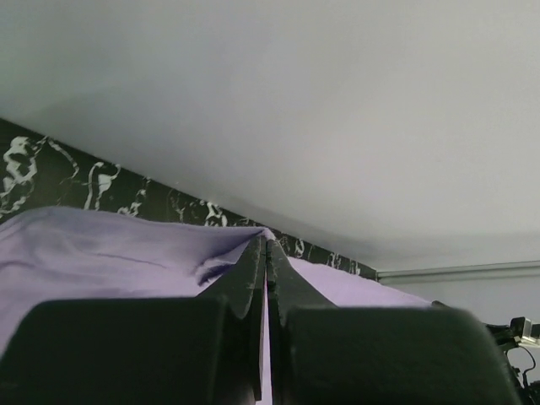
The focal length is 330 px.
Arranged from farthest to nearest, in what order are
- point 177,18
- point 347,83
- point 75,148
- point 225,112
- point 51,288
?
1. point 75,148
2. point 51,288
3. point 225,112
4. point 347,83
5. point 177,18

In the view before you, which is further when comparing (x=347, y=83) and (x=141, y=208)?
(x=141, y=208)

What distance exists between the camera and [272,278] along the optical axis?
0.098 metres

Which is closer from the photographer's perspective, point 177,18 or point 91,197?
point 177,18

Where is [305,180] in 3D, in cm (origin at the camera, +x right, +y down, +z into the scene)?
(4.0, -2.9, 38.4)

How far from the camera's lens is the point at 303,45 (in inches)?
7.84

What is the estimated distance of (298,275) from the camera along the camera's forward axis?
0.334 feet

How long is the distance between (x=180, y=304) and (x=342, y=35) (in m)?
0.198

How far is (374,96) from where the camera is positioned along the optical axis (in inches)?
9.41

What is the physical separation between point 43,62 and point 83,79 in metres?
0.025

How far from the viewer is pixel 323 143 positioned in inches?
11.92

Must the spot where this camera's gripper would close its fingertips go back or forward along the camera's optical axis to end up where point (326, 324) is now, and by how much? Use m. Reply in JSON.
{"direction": "back", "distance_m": 0.117}

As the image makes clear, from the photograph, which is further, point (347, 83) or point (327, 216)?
point (327, 216)

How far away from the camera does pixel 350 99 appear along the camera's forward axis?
24.3cm

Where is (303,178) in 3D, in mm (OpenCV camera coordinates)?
(37, -31, 379)

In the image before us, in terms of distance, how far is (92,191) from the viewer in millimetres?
340

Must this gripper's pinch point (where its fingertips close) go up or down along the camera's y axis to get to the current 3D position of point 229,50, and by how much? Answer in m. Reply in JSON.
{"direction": "up", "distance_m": 0.117}

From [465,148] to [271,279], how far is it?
0.279 metres

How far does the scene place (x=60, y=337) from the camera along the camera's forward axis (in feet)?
0.104

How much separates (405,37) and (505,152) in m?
0.186

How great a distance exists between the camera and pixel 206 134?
30.0 centimetres

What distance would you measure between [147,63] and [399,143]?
0.218m

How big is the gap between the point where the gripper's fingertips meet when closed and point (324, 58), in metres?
0.132

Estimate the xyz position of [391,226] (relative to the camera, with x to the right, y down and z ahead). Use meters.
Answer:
(0.197, 0.034, 0.536)

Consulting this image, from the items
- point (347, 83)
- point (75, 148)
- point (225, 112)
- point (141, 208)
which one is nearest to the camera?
point (347, 83)

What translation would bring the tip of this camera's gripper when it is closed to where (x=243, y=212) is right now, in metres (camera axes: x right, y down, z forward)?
(-0.040, -0.009, 0.351)

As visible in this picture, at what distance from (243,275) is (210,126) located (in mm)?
212
